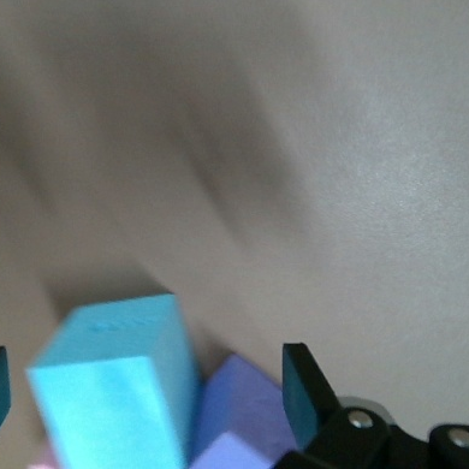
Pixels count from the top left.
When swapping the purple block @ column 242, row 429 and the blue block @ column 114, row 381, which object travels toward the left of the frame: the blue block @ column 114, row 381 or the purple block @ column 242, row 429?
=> the purple block
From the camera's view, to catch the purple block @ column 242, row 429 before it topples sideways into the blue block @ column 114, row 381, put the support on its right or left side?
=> left
